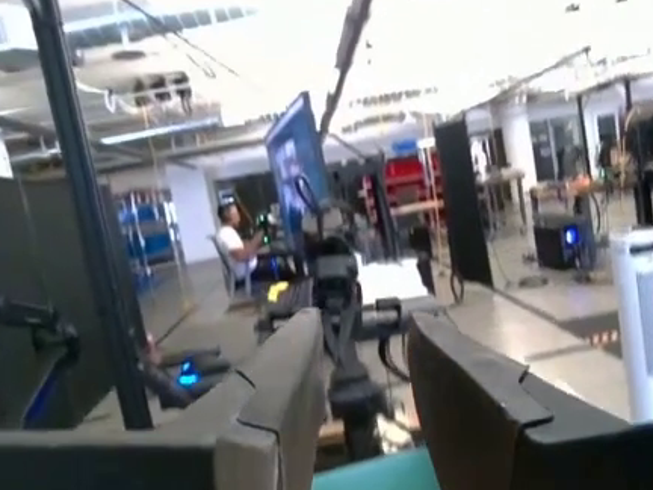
Distance from camera: which is greater, the spot at pixel (30, 280) or the spot at pixel (561, 118)?
the spot at pixel (561, 118)

Depth estimate for the spot at pixel (514, 192), please.
5.11 meters

How far is the spot at pixel (37, 331) away from the spot at pixel (561, 118)?
5.26 meters

Tell me how far into the scene the spot at pixel (443, 330) sits, measured from the camera.
0.09 meters

